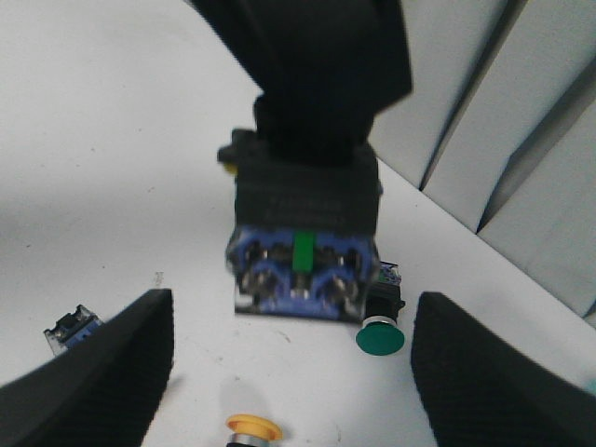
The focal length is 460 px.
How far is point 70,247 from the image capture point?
1.312 feet

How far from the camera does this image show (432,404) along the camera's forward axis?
10.4 centimetres

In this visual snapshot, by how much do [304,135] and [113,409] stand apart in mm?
76

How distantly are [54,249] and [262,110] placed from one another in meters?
0.342

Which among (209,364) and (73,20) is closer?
(209,364)

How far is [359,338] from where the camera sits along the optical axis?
375 mm

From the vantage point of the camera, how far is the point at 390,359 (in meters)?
0.388

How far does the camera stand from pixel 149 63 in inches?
22.97

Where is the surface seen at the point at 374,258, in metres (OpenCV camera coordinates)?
(0.024, 0.013, 0.135)

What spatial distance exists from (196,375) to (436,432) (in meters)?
0.275

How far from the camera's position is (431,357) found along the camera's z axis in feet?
0.341

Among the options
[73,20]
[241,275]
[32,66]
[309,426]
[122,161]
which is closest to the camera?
[241,275]

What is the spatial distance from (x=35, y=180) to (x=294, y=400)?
31.5cm

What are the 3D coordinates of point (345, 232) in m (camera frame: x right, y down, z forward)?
(0.015, 0.006, 0.132)

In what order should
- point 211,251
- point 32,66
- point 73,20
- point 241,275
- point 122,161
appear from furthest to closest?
point 73,20
point 32,66
point 122,161
point 211,251
point 241,275

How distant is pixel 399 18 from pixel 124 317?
8.0 cm

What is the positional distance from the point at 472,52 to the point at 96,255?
0.373 m

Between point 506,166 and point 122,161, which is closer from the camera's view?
point 506,166

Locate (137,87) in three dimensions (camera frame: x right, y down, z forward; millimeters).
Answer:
(-188, -150, 549)

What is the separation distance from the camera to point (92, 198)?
438 millimetres

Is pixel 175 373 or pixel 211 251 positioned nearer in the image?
pixel 175 373

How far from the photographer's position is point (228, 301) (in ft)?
1.291

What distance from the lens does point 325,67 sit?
8.8 centimetres
